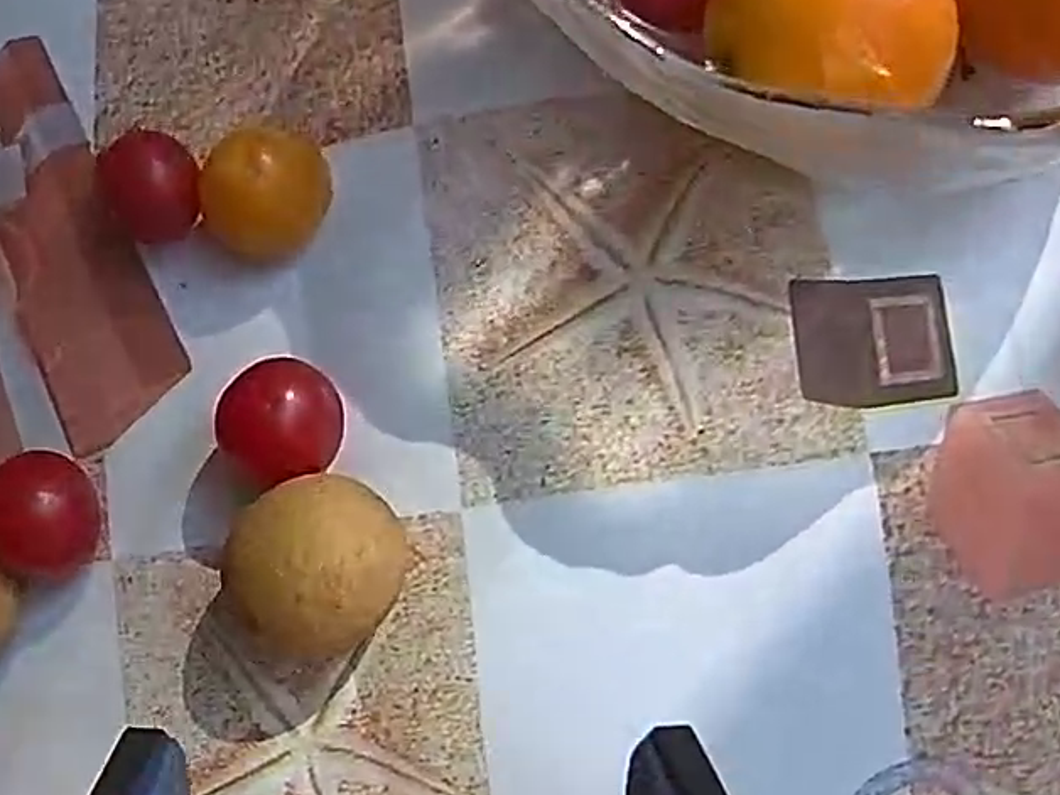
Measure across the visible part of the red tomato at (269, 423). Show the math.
Real size ≈ 2.1 cm
Opposite edges: (214, 441), (343, 400)
Apparent size = √((343 - 214)² + (441 - 400)²) = 135 px
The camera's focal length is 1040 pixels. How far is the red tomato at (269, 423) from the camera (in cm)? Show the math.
Distance = focal length · real size / apparent size = 1040 · 2.1 / 135 = 16.2 cm
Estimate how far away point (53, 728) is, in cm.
17.6
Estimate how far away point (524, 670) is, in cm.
15.3
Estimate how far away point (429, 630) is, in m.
0.158
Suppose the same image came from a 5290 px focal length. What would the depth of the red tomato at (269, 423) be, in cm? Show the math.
Distance = focal length · real size / apparent size = 5290 · 2.1 / 135 = 82.3 cm
